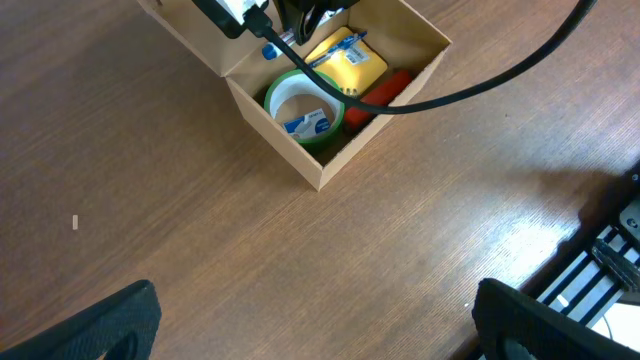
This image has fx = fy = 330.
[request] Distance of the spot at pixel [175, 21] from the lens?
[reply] 0.339 m
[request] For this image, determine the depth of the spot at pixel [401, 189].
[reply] 0.397 m
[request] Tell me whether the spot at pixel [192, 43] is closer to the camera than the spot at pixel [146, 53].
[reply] yes
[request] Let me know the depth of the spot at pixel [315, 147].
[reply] 0.369 m
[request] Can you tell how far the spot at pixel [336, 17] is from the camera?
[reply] 0.395 m
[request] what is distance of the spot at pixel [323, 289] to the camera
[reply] 0.370 m
